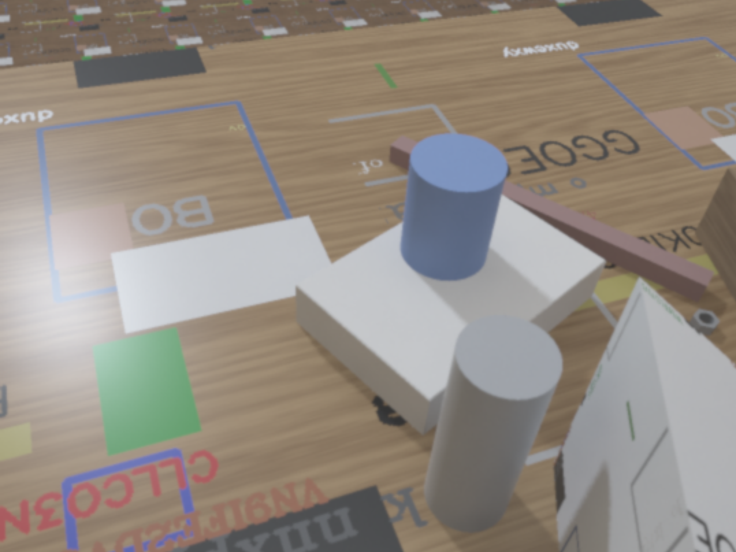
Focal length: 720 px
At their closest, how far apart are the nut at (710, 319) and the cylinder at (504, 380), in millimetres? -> 115 mm.
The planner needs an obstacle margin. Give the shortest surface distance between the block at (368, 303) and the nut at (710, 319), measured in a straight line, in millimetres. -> 41 mm.
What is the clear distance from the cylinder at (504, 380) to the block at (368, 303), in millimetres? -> 12 mm.
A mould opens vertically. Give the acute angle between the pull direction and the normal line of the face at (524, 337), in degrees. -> 0°.
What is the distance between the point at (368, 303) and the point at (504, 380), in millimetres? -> 97 mm.
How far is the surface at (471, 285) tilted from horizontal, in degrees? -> 1°.
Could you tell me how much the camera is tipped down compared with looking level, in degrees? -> 45°.
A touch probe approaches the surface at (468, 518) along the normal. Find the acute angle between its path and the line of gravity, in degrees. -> 90°.
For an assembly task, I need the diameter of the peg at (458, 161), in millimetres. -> 36 mm.
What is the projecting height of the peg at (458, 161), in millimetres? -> 44 mm.
